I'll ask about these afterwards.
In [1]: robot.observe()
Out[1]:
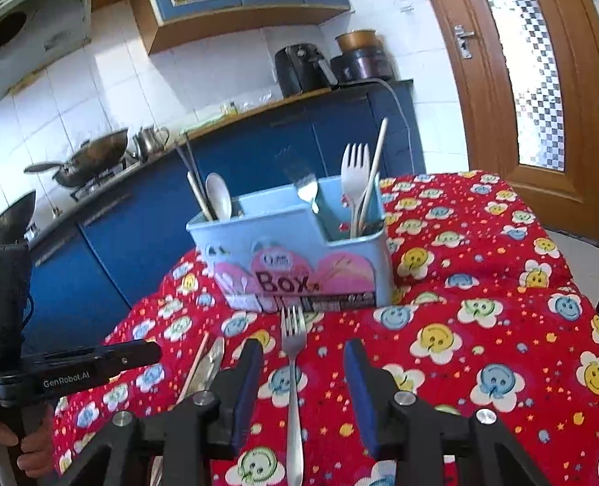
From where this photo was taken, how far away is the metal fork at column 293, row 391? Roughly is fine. ~0.19 m
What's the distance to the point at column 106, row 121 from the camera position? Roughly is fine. ~0.95 m
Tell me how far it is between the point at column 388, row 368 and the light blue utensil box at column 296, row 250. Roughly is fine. ~0.12 m
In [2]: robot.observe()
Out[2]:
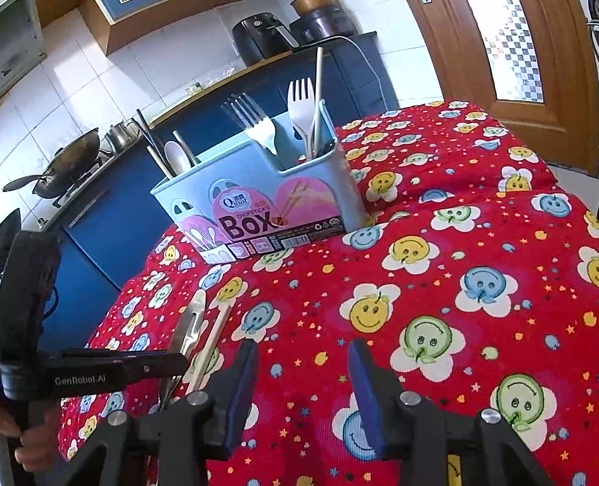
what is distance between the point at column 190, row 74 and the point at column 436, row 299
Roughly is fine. ~1.50 m
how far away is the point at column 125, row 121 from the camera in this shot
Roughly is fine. ~1.02 m
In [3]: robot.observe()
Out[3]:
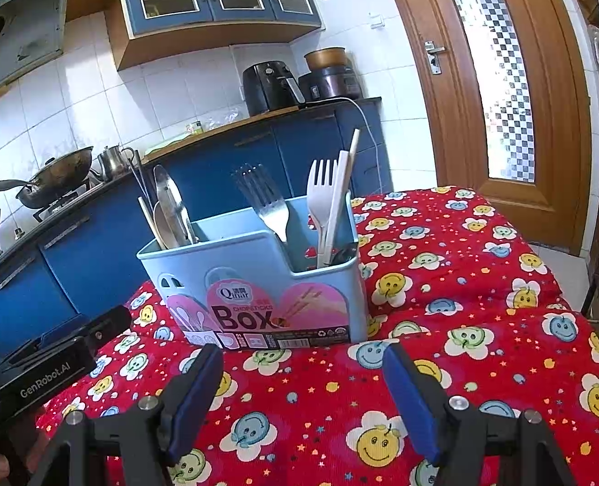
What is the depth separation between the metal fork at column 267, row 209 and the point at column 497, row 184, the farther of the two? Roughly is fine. ~0.90 m
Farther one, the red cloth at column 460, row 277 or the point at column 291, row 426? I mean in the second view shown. the red cloth at column 460, row 277
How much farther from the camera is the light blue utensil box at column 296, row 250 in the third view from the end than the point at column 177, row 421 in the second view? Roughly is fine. 0.18 m
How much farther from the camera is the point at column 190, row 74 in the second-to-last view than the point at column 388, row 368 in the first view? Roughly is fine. 0.98 m
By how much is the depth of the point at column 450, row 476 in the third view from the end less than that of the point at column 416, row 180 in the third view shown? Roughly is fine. 1.40 m
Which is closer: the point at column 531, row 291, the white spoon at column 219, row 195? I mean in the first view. the point at column 531, row 291
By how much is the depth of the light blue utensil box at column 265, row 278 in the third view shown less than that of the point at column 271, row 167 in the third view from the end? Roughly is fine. 0.74 m
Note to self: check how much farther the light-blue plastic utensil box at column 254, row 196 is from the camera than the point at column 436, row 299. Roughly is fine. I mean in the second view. ~0.09 m
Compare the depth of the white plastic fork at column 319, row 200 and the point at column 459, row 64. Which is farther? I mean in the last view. the point at column 459, row 64
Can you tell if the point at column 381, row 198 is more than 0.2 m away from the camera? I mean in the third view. yes
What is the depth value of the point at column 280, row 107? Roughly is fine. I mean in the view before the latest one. ~0.97 m
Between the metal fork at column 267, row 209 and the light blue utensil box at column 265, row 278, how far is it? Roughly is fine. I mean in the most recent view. ~0.07 m
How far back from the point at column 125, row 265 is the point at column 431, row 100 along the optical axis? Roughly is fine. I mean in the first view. ~0.57 m
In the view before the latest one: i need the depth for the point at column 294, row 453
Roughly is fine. ~0.11 m
